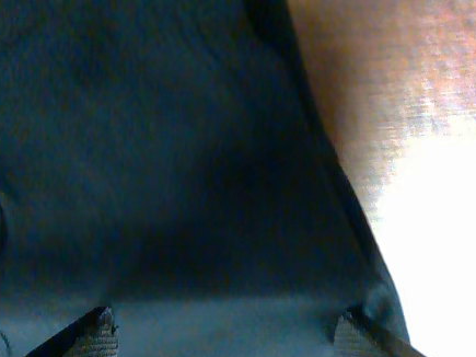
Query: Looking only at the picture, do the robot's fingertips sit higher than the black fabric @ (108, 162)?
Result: no
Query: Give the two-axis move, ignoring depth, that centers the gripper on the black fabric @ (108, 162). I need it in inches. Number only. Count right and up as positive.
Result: [-1.1, +1.7]
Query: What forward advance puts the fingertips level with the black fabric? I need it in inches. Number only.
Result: 0.3
